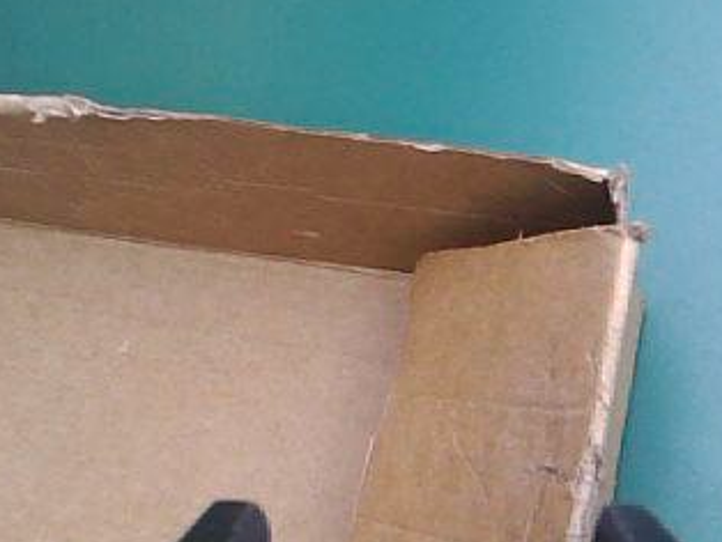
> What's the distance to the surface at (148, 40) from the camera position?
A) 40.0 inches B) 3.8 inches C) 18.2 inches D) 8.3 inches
C)
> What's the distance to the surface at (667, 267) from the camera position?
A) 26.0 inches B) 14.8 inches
B)
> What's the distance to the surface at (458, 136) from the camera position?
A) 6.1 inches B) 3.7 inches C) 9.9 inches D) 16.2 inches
D)
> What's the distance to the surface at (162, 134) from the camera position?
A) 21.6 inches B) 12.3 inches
B)
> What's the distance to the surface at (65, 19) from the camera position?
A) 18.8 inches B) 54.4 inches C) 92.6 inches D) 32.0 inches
A)
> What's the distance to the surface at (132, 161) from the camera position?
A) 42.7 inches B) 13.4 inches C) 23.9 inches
B)
